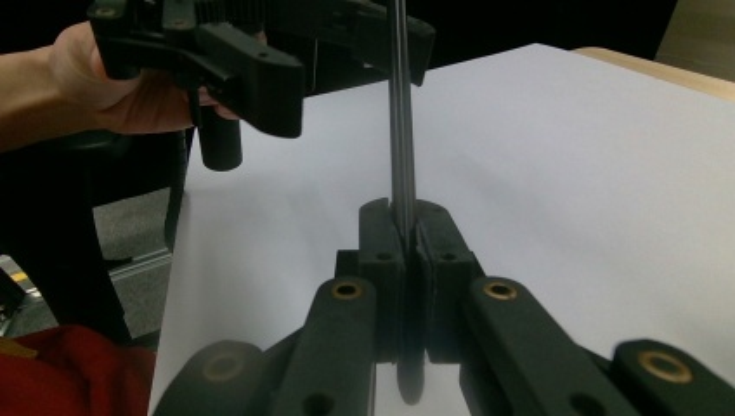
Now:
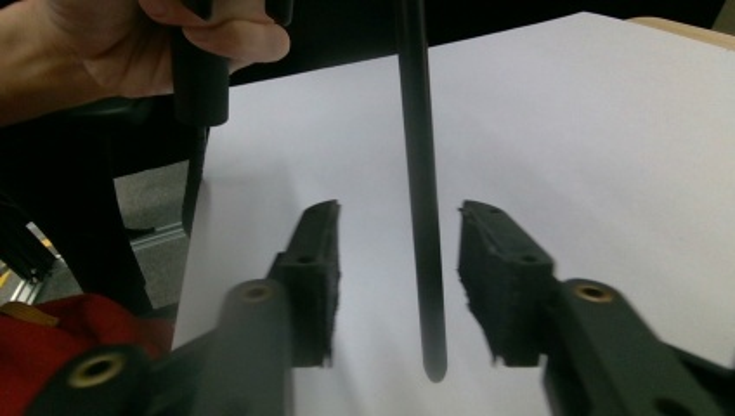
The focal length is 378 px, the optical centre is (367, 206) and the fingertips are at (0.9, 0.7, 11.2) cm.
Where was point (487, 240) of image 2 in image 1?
[419, 238]
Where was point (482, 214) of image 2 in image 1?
[424, 212]
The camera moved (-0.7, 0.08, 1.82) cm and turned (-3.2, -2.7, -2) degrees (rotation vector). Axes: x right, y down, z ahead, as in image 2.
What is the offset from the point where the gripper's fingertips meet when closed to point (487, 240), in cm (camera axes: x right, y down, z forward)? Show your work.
Same point in image 1: (419, 238)
Lens distortion: small
Corrected for the turn = (419, 238) rotated by (3.2, 2.7, 2) degrees = (436, 219)
Shift in x = 436 - 487 = -51 px
Pixels from centre = 436 - 367 = 69 px
Depth = (focal length × move right - pixels from centre × move ahead) / shift = (378 × (-0.7) - 69 × 1.82) / (-51) = (-264.6 - 125.58) / (-51) = -390.18 / (-51) = 7.7 cm
Right of the camera = (x - centre x) × depth / focal length = (487 - 367) × 7.7 / 378 = 2.4 cm
Down from the camera = (y - centre y) × depth / focal length = (240 - 206) × 7.7 / 378 = 0.7 cm
From the fingertips = (right, down, depth) - fingertips = (2.4, 0.7, 7.7) - (0.9, 0.7, 11.2) = (1.5, 0.0, -3.5) cm
Between the fingers? maybe
